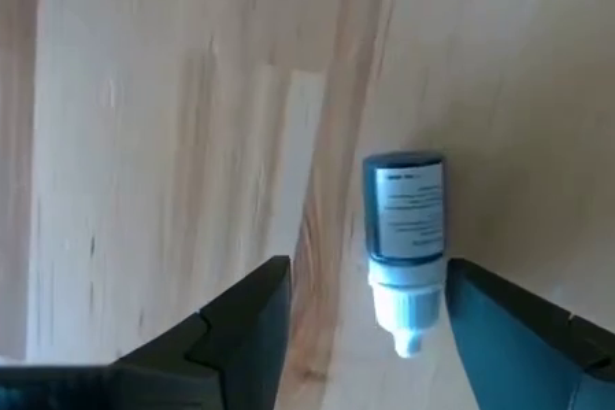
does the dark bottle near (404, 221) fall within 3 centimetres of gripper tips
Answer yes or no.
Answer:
yes
